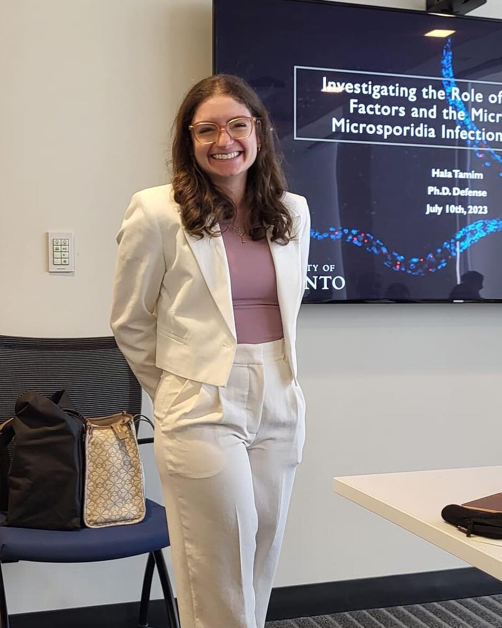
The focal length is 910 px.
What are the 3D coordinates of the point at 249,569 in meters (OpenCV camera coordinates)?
(0.00, 0.58, 2.07)

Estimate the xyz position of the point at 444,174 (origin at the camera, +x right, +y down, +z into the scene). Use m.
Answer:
(0.69, -0.50, 3.23)

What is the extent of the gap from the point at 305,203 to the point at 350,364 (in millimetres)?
1033

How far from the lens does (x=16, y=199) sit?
9.56 ft

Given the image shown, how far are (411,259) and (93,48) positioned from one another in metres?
1.28

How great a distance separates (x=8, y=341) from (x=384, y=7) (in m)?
1.68

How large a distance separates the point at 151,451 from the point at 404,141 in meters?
1.38

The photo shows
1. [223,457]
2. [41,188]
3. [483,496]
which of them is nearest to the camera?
[483,496]

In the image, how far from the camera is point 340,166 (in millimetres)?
3112

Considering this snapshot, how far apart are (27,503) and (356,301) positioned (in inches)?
50.5

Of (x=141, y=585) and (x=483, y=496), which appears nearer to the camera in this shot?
(x=483, y=496)

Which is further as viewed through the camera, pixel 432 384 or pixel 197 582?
pixel 432 384

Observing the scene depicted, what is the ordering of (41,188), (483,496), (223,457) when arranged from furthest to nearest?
(41,188), (223,457), (483,496)

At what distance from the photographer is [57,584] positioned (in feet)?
9.77

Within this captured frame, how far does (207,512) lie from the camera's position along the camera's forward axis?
2029 mm

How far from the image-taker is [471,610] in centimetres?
324

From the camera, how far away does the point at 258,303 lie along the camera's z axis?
2.12 m

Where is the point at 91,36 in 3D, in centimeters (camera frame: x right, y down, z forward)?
(-51, -89, 296)

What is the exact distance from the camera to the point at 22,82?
2.90m

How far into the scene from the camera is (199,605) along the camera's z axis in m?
2.05

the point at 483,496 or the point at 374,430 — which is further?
the point at 374,430

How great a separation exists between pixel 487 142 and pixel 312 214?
29.1 inches

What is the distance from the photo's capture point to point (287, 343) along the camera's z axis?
2.10m
